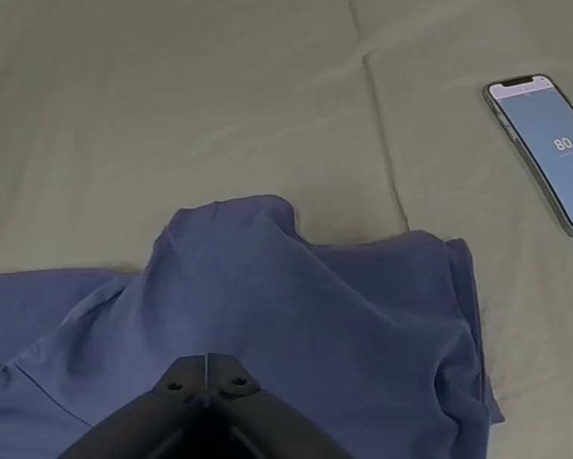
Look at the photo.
- Which is at a greater distance from the camera, the spot at (551, 129) or the spot at (50, 15)?
Options: the spot at (551, 129) | the spot at (50, 15)
- the spot at (50, 15)
- At what distance from the camera does the spot at (318, 113) appear?
Options: 32.5 centimeters | 14.9 centimeters
- 32.5 centimeters
- How far does the spot at (481, 62) lie from the point of view of this shot?
Options: 33.8 centimeters | 17.9 centimeters
- 33.8 centimeters
- How much distance lies between the spot at (144, 446) and the spot at (481, 62), point to point?
Options: 18.8 centimeters | 38.4 centimeters
- 38.4 centimeters
- Depth of the spot at (272, 428) from the viewer?
Options: 7.9 centimeters | 4.4 centimeters | 14.1 centimeters
- 7.9 centimeters
- how far away is the spot at (144, 446) from the camera in this shot
Options: 7.0 centimeters | 4.0 centimeters
- 7.0 centimeters
